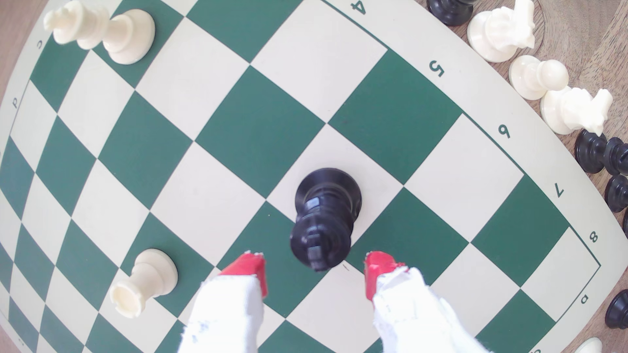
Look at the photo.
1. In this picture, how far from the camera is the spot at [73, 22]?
approx. 94 millimetres
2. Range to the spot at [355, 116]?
approx. 149 millimetres
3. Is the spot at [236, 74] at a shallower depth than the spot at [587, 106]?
no
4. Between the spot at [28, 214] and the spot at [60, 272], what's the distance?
approx. 39 millimetres
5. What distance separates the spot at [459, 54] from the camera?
approx. 142 millimetres
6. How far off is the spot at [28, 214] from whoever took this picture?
approx. 164 millimetres
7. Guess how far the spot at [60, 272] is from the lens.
approx. 169 millimetres
